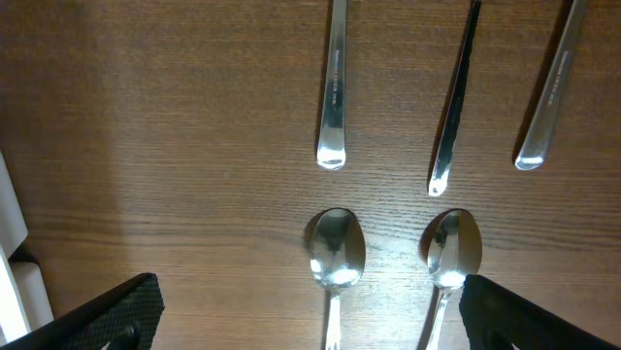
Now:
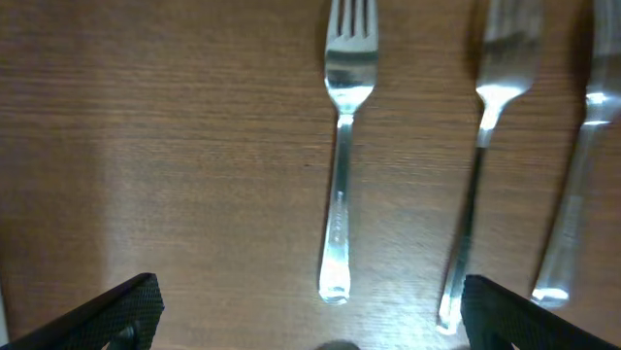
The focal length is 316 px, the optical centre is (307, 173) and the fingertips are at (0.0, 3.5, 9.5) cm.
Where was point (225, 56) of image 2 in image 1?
out of view
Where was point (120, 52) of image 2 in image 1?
out of view
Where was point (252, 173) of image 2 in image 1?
[249, 35]
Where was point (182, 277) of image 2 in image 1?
[184, 149]
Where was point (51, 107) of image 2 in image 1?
out of view
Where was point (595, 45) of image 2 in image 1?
out of view
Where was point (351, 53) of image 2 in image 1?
out of view
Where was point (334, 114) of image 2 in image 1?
out of view
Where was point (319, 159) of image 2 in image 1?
[315, 18]
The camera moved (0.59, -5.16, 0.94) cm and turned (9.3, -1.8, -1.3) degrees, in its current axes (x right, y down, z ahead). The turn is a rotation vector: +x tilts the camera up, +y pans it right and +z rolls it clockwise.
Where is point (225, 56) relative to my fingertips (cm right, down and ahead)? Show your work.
Match in image 1: out of view, so can't triangulate
Estimated depth ≈ 17.4 cm
Right of the camera = (x - centre x) · depth / focal length = (225 - 307) · 17.4 / 316 = -4.5 cm
Down from the camera = (y - centre y) · depth / focal length = (56 - 173) · 17.4 / 316 = -6.4 cm
Offset = (right, down, depth) - fingertips = (-4.5, -6.4, 17.4) - (0.0, 3.5, 9.5) = (-4.5, -9.9, 7.9) cm
Is that point where the fingertips would close? no
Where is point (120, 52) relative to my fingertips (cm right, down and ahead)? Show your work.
Match in image 1: out of view, so can't triangulate
Estimated depth ≈ 17.6 cm
Right of the camera ≈ -10.5 cm
Down from the camera ≈ -6.9 cm
Offset = (right, down, depth) - fingertips = (-10.5, -6.9, 17.6) - (0.0, 3.5, 9.5) = (-10.5, -10.4, 8.1) cm
Is that point where the fingertips would close? no
